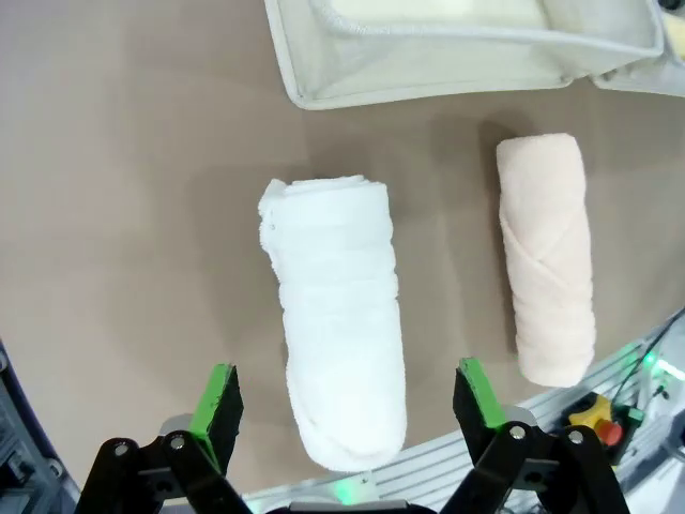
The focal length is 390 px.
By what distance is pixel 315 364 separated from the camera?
24.0 centimetres

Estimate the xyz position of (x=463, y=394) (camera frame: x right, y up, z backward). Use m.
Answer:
(0.042, -0.045, -0.123)

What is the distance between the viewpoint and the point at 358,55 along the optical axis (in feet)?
0.580

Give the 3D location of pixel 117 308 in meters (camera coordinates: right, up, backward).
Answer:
(-0.176, -0.036, -0.269)

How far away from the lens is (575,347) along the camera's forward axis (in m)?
0.278

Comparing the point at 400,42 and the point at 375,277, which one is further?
the point at 375,277

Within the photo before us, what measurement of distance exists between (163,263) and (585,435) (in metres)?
0.279

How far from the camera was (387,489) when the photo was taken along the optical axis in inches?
20.47

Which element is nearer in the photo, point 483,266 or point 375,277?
point 375,277

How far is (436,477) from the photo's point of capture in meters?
0.534

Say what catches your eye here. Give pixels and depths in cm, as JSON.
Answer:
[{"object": "cream towel", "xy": [545, 258], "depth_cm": 27.0}, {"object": "white towel", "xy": [337, 343], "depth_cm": 23.9}]

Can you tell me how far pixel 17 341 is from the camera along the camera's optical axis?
25.2 centimetres

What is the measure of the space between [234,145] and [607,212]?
363 mm

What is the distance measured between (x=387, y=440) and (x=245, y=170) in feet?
0.716

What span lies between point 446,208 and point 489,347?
136mm

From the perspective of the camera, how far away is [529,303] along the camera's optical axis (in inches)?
11.48

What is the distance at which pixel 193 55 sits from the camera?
0.250 metres
